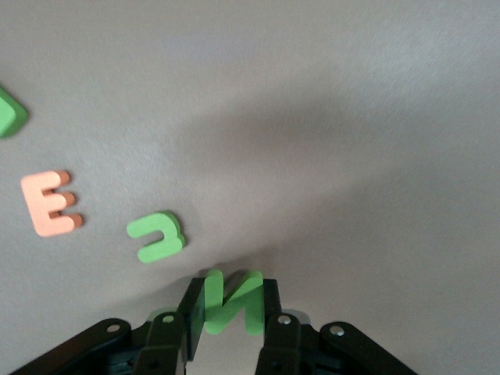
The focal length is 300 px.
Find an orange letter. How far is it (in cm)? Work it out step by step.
Pixel: (45, 203)
Edges: (42, 172), (61, 233)
Apparent size = sqrt((61 - 42)^2 + (233 - 172)^2) = 64 px
True size: about 3.2 cm
Distance from the camera = focal length * true size / apparent size = 300 * 3.2 / 64 = 15.0 cm
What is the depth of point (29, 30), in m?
0.15
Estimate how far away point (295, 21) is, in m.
0.15
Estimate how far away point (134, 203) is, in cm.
15.9
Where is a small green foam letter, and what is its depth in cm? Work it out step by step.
Pixel: (164, 222)
Edges: (148, 215), (164, 257)
Apparent size = sqrt((164 - 148)^2 + (257 - 215)^2) = 45 px
True size: about 2.3 cm
Distance from the camera = focal length * true size / apparent size = 300 * 2.3 / 45 = 15.3 cm
